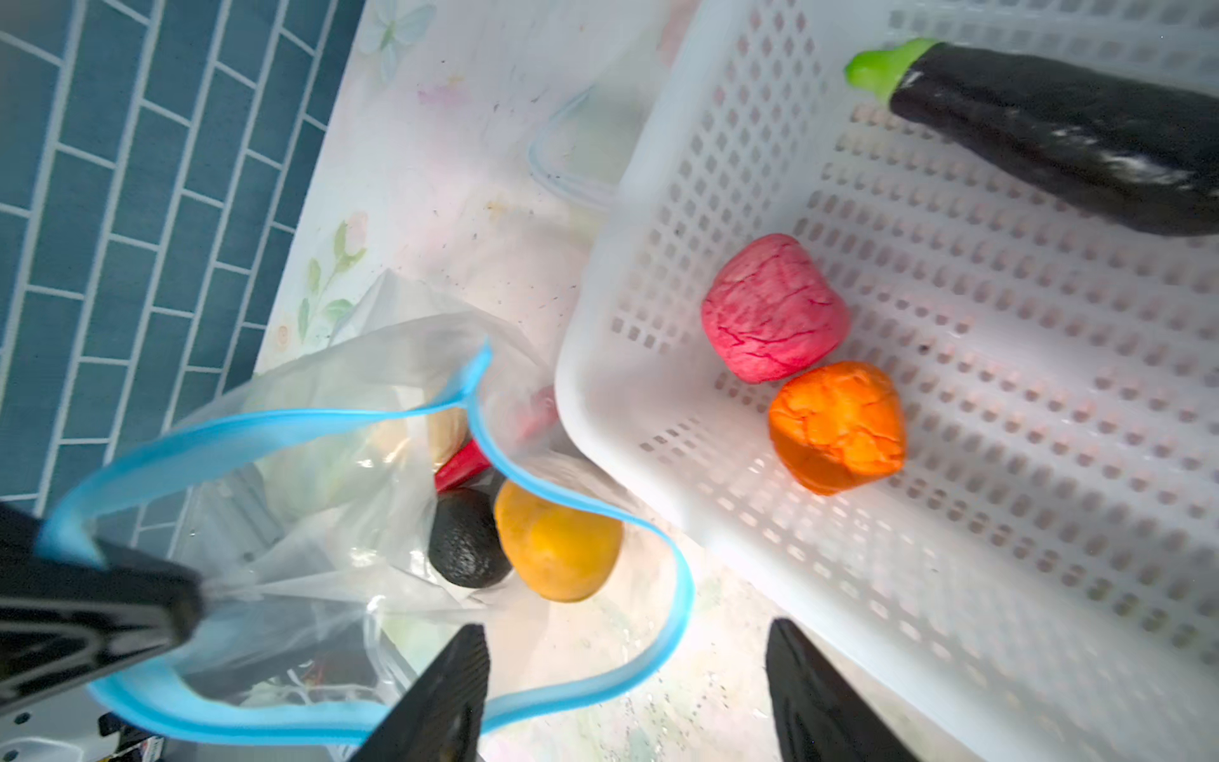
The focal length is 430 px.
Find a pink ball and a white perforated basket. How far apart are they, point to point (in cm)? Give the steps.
Pink ball: at (776, 319), depth ≈ 19.8 cm
White perforated basket: at (1009, 578), depth ≈ 20.7 cm
Gap across the image ≈ 16.3 cm
Depth gap = 20.7 - 19.8 = 0.9 cm
Total distance = sqrt(gap across the image^2 + depth gap^2) = sqrt(16.3^2 + 0.9^2) = 16.3 cm
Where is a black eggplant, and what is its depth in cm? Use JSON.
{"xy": [1111, 141], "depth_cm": 16.5}
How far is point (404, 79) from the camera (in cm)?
42.9
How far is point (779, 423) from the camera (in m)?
0.21
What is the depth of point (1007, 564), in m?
0.21
